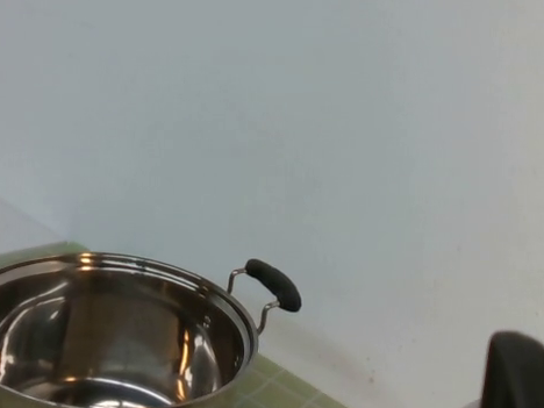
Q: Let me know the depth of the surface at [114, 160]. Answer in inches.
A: Approx. 35.4 inches.
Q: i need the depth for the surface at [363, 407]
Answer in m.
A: Approx. 0.725 meters.
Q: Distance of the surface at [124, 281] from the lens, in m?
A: Approx. 0.643 meters.
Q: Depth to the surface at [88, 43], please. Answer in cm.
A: Approx. 88.5 centimeters.
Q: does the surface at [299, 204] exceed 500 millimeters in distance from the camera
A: Yes.
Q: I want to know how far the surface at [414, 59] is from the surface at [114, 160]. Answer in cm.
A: Approx. 43.6 centimeters.
